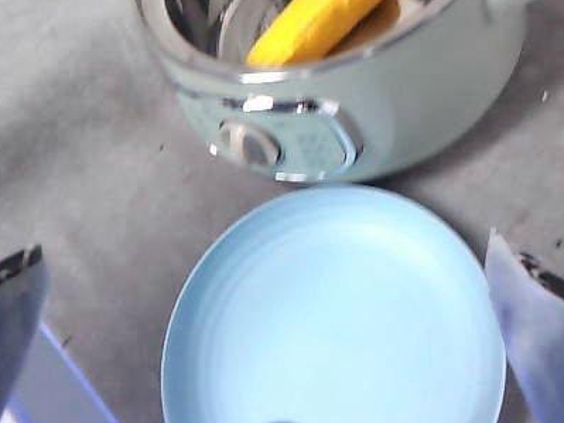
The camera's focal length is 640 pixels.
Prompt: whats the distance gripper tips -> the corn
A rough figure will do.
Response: 314 mm

